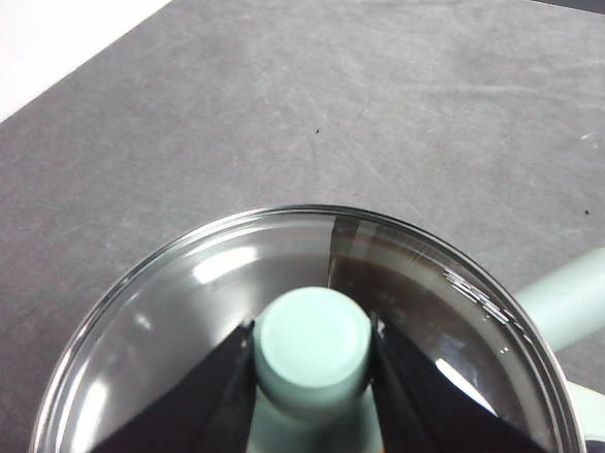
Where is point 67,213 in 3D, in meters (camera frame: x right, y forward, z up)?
(-0.191, 0.388, 0.011)

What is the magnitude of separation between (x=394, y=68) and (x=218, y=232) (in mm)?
411

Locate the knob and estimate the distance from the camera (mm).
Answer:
(312, 344), 108 mm

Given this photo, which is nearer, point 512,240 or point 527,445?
point 527,445

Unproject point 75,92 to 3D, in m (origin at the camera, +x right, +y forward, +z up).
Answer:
(-0.237, 0.496, 0.141)

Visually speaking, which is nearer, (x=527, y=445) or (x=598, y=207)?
(x=527, y=445)

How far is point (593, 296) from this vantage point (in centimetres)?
19.8

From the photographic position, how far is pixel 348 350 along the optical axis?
107 millimetres

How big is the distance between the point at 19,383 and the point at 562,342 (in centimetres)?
30.5

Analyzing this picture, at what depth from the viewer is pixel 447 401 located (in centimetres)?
7.9

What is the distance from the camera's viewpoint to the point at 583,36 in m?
0.561

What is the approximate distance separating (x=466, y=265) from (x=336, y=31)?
48.4 cm

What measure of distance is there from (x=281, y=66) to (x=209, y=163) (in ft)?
0.562

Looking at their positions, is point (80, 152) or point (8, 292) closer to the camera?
point (8, 292)

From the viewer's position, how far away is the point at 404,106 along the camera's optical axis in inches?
18.75

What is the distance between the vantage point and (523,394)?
14.7cm

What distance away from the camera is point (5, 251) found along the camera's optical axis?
1.192ft

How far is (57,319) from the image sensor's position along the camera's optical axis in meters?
0.325
